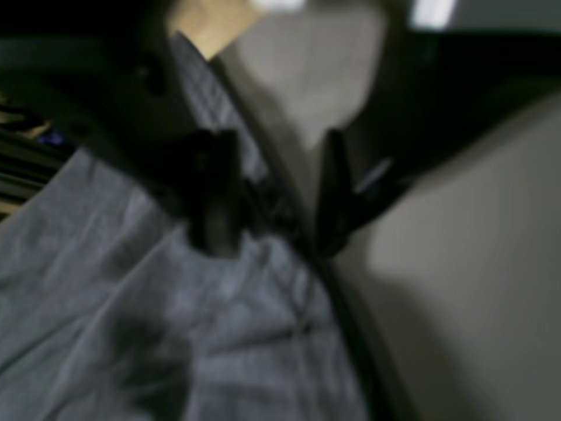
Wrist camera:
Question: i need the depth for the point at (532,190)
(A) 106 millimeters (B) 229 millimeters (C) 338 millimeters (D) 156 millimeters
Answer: A

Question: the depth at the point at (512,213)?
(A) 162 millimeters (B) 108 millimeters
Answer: B

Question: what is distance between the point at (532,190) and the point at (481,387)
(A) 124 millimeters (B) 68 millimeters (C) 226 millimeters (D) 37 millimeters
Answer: B

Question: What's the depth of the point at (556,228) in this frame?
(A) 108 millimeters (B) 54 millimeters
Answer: A

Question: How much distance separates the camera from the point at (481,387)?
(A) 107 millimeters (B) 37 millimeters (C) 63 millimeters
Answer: A

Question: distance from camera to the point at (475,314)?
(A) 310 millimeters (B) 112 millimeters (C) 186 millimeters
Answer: B

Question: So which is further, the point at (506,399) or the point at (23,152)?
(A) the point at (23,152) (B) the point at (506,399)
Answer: A

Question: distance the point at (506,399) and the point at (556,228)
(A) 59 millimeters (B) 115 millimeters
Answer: A

